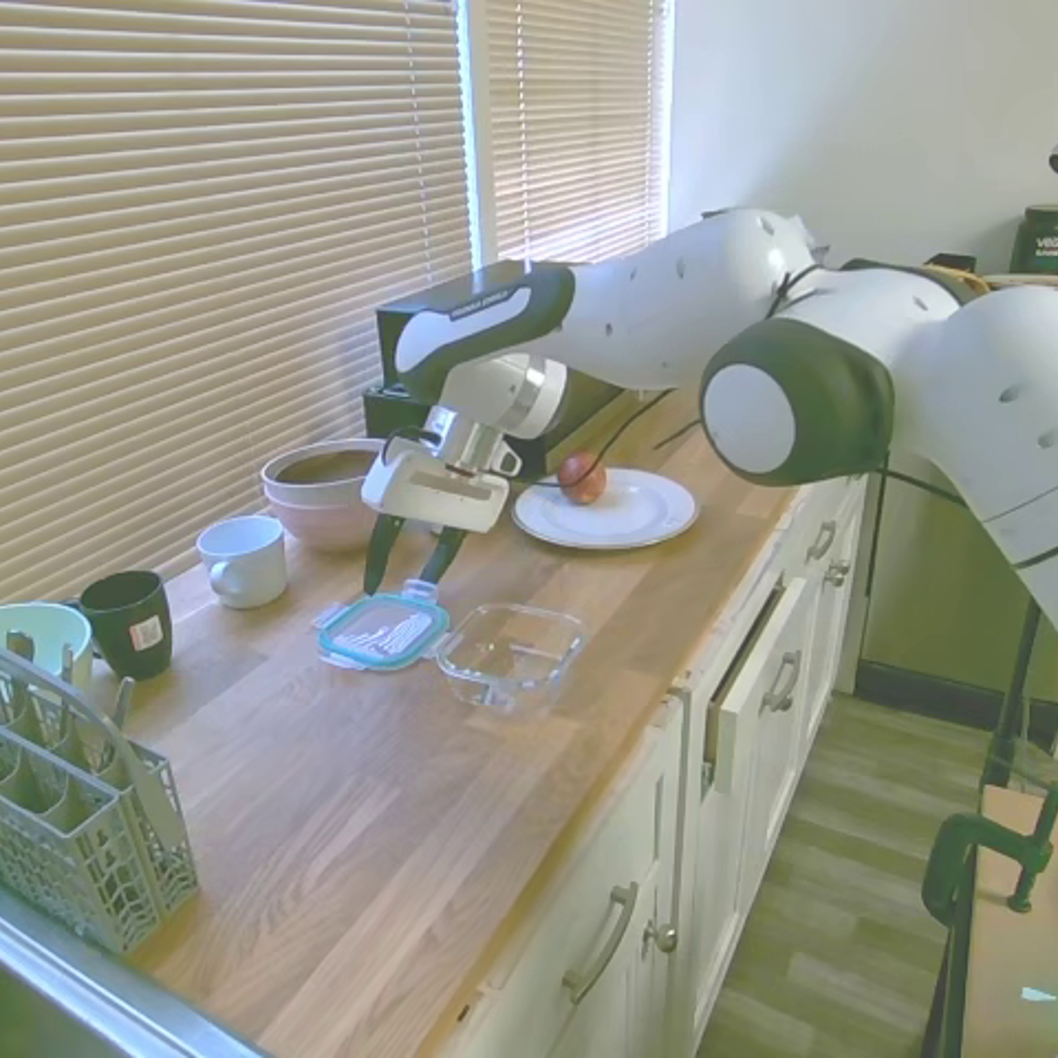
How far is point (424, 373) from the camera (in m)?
0.81
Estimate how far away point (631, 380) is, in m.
0.70
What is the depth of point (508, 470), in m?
1.02
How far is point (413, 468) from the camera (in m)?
0.94
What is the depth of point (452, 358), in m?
0.78
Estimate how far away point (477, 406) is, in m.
0.85
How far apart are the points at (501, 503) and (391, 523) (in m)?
0.16
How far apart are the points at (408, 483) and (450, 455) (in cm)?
5.6
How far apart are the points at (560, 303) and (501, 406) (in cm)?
18.4
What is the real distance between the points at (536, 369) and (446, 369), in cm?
10.4
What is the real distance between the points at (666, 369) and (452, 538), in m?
0.43
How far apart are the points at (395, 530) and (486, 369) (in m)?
0.23
